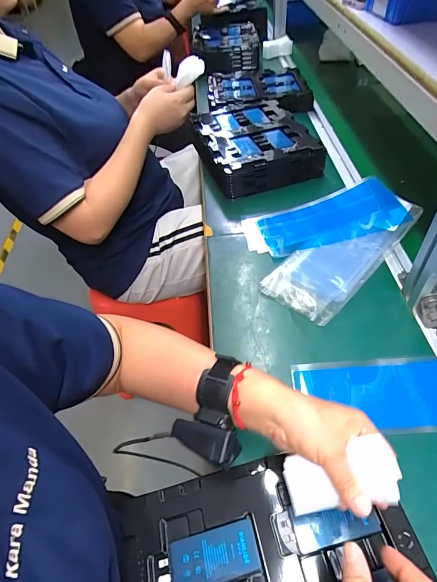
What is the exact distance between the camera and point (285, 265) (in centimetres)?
56.4

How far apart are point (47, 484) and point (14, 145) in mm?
502

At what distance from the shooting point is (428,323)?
47.4 cm

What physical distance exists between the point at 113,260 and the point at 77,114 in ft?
0.92

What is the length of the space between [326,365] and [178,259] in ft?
1.47

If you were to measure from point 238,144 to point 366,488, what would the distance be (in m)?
0.66

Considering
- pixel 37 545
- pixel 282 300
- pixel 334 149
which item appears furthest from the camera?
pixel 334 149

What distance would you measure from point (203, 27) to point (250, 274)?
3.532 ft

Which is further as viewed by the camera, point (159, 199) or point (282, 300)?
point (159, 199)

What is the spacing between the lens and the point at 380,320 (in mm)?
488

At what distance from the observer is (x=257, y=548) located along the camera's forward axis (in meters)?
0.33

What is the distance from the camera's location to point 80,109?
0.65m

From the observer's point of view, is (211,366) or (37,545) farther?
(211,366)

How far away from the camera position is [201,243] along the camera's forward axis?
0.78 meters

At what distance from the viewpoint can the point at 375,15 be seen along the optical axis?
25.92 inches

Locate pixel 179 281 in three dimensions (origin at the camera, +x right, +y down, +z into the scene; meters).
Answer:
(-0.087, -0.020, 0.840)

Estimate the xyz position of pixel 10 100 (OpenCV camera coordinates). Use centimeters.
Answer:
(-29.7, -27.5, 55.1)

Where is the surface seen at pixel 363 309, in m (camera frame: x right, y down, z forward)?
(0.215, 0.028, 0.501)

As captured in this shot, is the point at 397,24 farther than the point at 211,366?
Yes

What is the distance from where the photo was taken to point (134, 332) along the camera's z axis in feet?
1.32

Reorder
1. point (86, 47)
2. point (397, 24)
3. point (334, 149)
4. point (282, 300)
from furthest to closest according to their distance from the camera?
point (86, 47)
point (334, 149)
point (397, 24)
point (282, 300)

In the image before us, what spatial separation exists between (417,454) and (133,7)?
1.39 meters

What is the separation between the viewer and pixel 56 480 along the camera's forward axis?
24.7 centimetres
